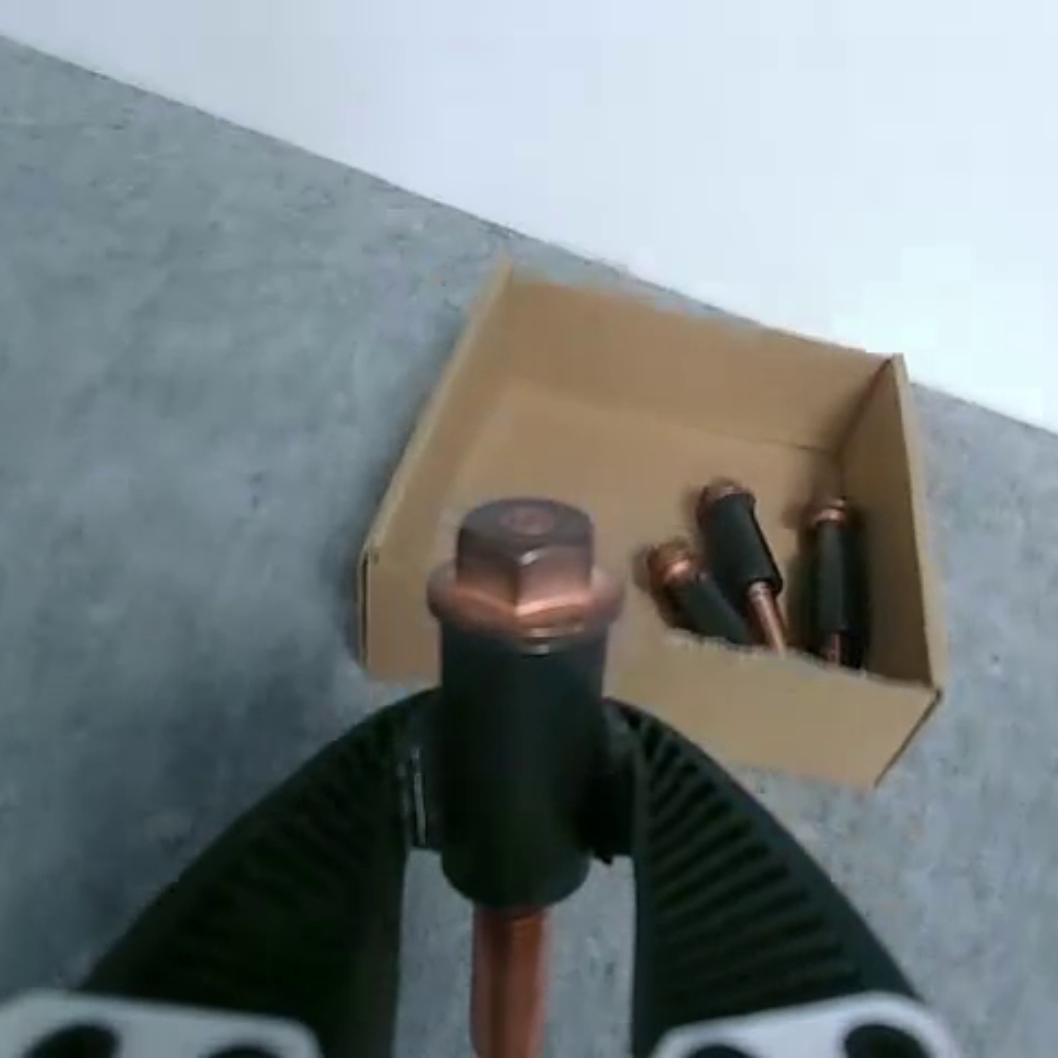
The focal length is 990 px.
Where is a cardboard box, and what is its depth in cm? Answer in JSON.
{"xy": [600, 402], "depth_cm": 38.6}
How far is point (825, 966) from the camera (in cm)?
8.1
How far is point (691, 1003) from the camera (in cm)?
7.9
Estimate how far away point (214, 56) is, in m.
0.500
